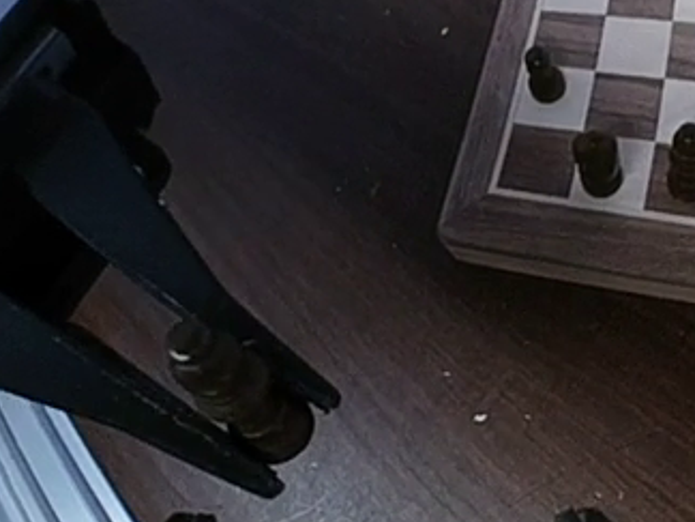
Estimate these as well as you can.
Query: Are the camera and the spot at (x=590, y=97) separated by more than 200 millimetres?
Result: yep
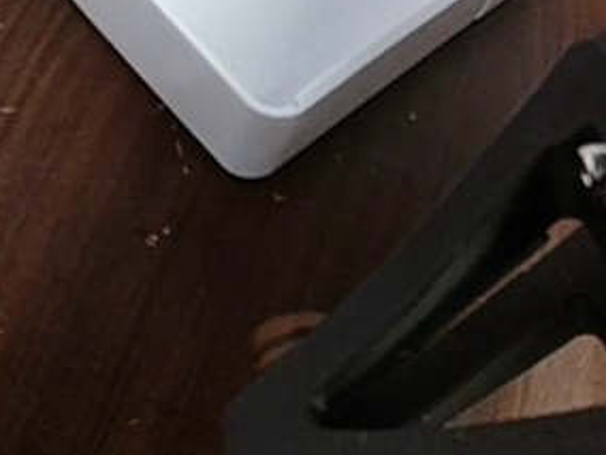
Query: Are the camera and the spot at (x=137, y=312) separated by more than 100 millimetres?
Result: yep
